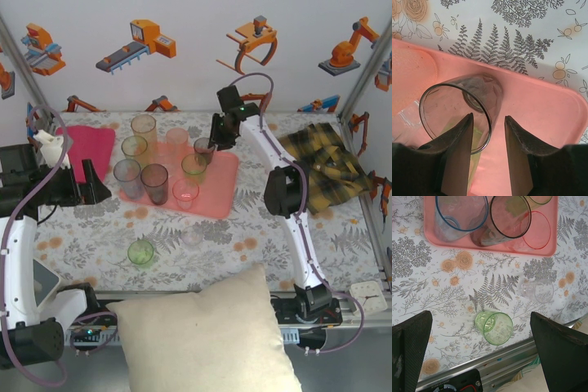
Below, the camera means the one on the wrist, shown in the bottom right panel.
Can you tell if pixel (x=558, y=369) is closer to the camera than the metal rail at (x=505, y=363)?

Yes.

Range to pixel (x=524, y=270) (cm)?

About 46.8 centimetres.

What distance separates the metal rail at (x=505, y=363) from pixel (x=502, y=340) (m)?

About 0.136 metres.

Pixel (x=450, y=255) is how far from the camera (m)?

About 0.374 metres.

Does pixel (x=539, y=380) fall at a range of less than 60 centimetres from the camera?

Yes.

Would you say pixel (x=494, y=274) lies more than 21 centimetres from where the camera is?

Yes.

